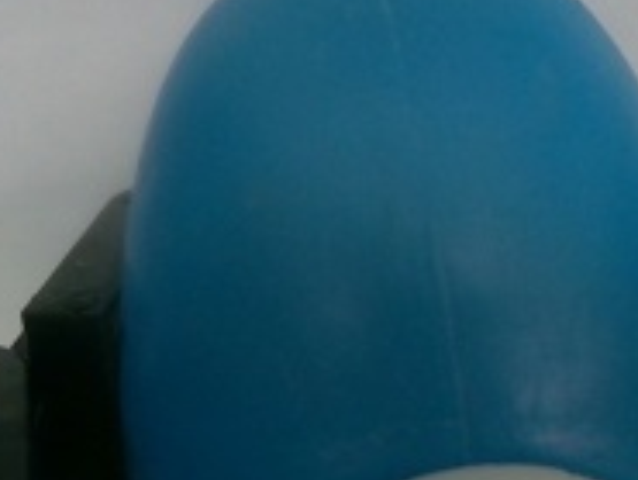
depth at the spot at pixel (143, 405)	7.5 centimetres.
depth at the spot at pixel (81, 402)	7.8 centimetres.
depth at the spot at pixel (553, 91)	8.0 centimetres.
